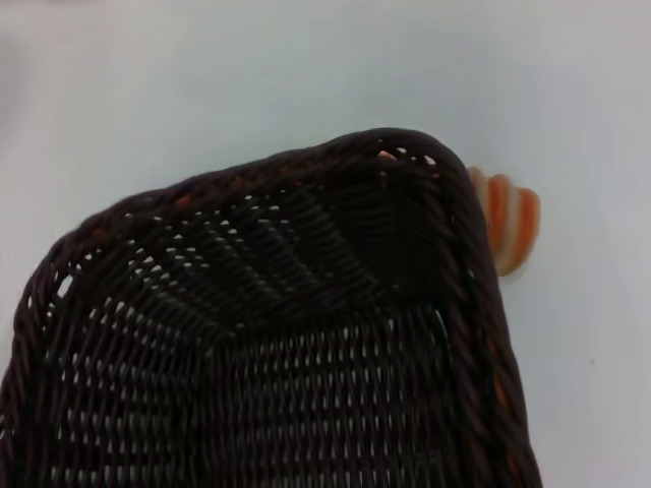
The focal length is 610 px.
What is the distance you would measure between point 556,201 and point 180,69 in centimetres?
26.9

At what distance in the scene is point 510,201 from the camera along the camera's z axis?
376 millimetres

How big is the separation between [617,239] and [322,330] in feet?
0.611

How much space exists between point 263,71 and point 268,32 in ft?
0.093

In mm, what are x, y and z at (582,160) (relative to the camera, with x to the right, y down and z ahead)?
(155, -53, 385)

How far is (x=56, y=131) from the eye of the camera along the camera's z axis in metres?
0.441

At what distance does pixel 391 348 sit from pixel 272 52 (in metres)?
0.219

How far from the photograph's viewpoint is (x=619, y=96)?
0.395 meters

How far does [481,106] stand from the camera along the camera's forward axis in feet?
1.315

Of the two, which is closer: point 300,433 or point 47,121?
point 300,433

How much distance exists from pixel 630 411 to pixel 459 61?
238 mm

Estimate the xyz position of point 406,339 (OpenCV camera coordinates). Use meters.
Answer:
(0.043, 0.055, 0.359)

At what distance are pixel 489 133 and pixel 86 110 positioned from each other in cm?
27.9

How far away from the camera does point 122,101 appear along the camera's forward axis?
0.438m

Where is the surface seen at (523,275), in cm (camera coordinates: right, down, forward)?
(11.6, 1.8, 37.7)

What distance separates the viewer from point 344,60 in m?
0.420

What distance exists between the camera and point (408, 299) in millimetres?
364

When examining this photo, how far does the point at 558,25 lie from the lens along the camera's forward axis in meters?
0.401

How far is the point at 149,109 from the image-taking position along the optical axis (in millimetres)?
435
